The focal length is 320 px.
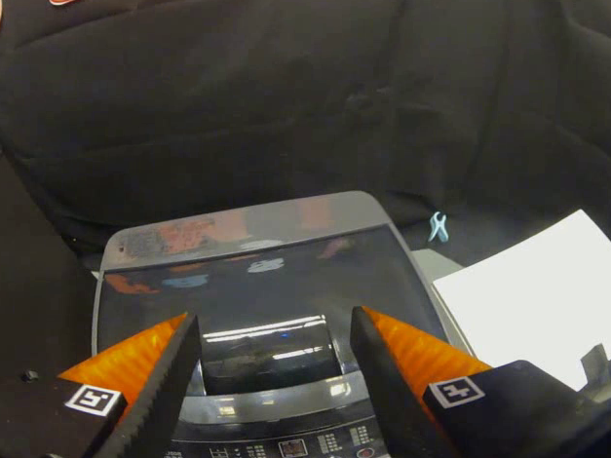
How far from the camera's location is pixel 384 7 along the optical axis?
1.817 feet

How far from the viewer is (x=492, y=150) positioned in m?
0.895

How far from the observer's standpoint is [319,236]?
1.173 feet

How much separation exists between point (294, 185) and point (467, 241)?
77.8cm

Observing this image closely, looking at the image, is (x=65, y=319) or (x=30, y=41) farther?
(x=30, y=41)

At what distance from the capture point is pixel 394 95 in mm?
767

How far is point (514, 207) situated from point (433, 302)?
910mm

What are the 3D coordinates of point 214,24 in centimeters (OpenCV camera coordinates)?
(-18.2, -49.1, 52.1)

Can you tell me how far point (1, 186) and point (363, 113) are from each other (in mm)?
810

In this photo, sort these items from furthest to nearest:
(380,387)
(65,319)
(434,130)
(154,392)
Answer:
(434,130)
(65,319)
(380,387)
(154,392)

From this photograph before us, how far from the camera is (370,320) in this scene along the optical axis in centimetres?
14.5

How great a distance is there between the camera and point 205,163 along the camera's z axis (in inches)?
31.89

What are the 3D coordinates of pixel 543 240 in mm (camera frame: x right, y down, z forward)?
(449, 40, 478)

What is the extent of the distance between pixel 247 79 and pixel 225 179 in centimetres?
33.7

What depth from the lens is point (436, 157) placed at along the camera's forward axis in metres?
0.946

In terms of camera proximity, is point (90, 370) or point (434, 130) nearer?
point (90, 370)

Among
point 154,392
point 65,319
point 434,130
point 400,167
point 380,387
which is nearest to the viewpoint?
point 154,392

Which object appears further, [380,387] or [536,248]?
[536,248]

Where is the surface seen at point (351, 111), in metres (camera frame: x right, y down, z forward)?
(0.127, -0.349, 0.780)

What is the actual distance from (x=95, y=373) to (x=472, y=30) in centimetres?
100.2

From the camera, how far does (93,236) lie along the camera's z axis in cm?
98.0

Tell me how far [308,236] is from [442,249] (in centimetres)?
112.2

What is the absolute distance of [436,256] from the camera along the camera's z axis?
1.270m
